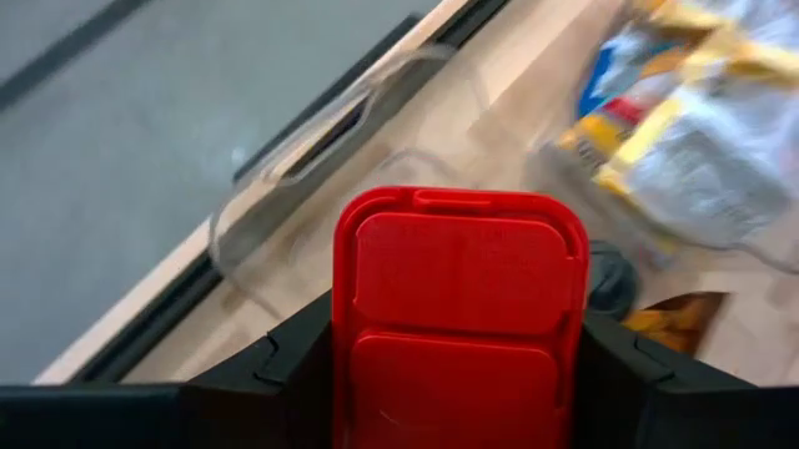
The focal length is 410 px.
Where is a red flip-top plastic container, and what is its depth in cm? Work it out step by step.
Pixel: (462, 261)
Endpoints: (333, 318), (581, 318)
Span in pixels = 581 − 333 = 248 px
Physical span ≈ 4.5 cm
Distance = focal length × physical span / span in pixels = 410 × 4.5 / 248 = 7.4 cm
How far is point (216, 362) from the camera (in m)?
0.28
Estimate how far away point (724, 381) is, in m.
0.06
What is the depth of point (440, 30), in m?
0.34
